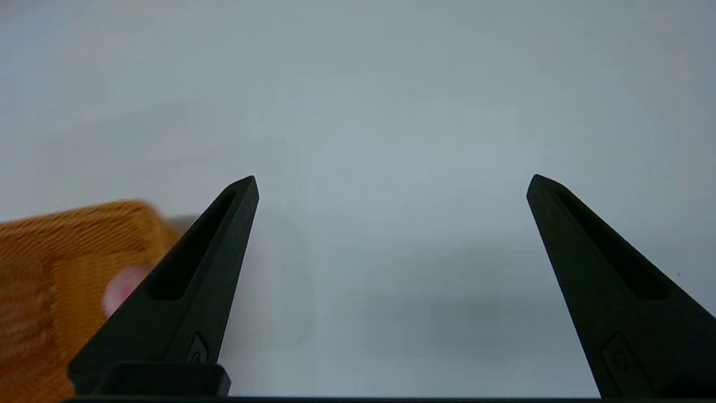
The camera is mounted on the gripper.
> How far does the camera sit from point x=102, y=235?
About 0.356 m from the camera.
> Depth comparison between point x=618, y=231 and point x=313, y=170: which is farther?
It's point x=313, y=170.
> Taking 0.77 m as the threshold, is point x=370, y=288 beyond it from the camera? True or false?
false
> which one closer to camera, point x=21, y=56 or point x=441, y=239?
Pretty sure it's point x=441, y=239.
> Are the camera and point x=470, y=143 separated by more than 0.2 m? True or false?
true
